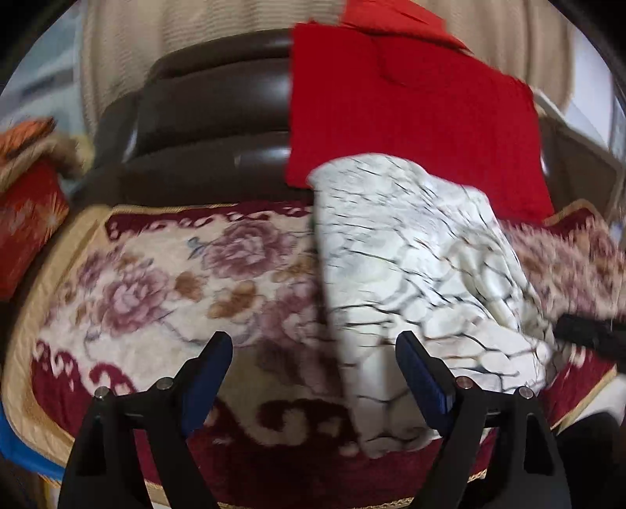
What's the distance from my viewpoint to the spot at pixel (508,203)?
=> Roughly 50.7 cm from the viewpoint.
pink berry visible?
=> No.
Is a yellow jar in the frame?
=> No.
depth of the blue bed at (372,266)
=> I can't answer that: there isn't a blue bed in the photo.
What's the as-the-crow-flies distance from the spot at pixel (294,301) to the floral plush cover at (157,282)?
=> Looks like 20.2 cm.
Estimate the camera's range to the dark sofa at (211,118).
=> That's 48.0 cm.
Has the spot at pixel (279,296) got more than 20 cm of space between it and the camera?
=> Yes.
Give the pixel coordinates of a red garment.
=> (411,118)
